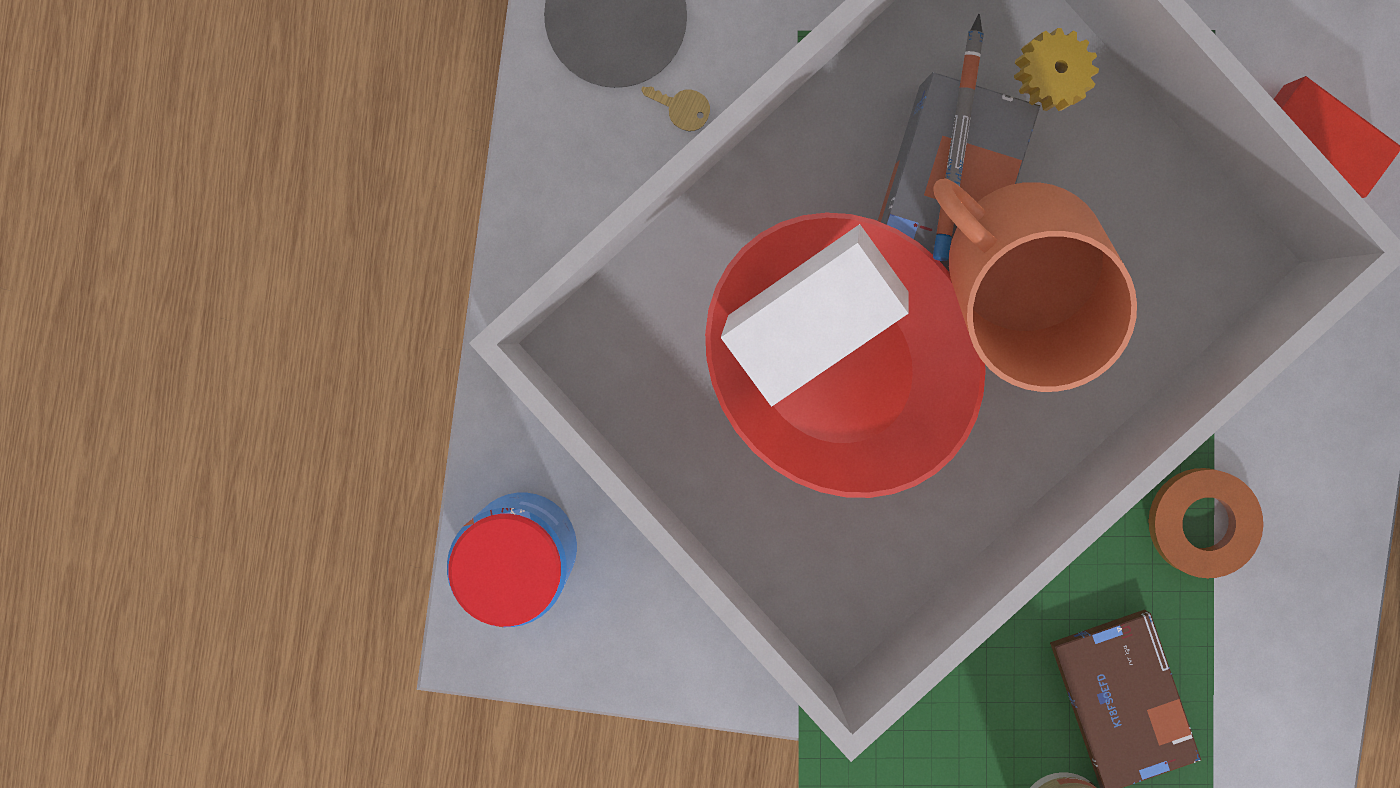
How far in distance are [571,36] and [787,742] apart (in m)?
0.836

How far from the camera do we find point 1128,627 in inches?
54.62

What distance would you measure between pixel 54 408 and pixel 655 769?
0.607 meters

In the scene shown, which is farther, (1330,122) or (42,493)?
(42,493)

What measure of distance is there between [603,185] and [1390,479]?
0.506 metres

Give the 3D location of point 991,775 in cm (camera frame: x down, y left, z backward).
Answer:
(23.0, -17.6, -140.9)

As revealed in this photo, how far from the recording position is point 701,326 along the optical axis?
139.8 cm

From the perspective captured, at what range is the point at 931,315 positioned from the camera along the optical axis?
1.318 metres

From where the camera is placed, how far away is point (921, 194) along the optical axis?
1.322 m

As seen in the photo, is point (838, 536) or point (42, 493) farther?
point (42, 493)

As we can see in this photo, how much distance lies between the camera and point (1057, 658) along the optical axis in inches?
54.94

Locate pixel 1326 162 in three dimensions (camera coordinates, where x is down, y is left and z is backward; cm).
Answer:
(-12.2, -33.0, -123.2)

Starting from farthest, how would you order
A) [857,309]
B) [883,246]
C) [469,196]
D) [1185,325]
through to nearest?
[469,196], [1185,325], [883,246], [857,309]

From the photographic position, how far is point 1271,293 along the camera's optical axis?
4.552 ft

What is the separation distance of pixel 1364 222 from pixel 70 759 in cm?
126.7

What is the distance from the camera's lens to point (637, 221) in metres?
1.273

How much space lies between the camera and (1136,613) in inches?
55.23
